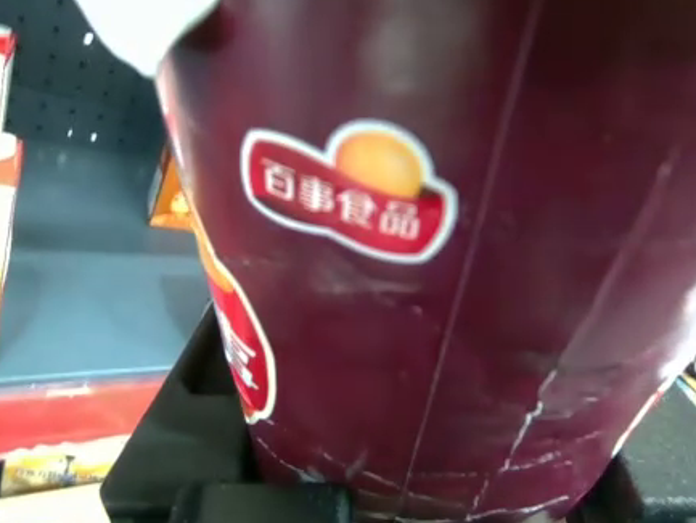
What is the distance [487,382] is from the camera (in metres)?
0.055

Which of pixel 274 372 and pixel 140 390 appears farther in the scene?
pixel 140 390

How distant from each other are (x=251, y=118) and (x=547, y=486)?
0.061 m

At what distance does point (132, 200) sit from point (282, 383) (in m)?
0.442

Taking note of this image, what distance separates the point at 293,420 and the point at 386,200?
3.5 cm

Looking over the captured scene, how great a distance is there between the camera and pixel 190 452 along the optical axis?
0.251ft

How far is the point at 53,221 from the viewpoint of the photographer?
1.330 feet

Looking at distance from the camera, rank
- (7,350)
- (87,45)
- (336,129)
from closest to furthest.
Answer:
1. (336,129)
2. (7,350)
3. (87,45)

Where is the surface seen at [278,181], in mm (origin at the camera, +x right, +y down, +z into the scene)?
(-6, -7, 45)

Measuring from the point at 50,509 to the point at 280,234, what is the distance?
582mm

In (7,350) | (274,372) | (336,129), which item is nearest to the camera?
(336,129)

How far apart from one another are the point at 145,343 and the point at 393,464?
33.2 centimetres

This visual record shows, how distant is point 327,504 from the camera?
0.224 ft

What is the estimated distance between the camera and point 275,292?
54 mm

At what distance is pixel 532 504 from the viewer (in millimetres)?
72

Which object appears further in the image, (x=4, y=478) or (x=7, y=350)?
(x=4, y=478)

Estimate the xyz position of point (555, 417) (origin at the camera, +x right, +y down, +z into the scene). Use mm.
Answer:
(23, 18, 59)

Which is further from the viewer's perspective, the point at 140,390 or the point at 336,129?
the point at 140,390

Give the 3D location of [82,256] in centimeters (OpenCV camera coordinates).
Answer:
(-19.7, -0.4, 39.6)

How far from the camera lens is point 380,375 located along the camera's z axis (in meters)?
0.056

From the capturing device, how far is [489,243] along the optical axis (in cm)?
4.4

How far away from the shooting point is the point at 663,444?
0.076m
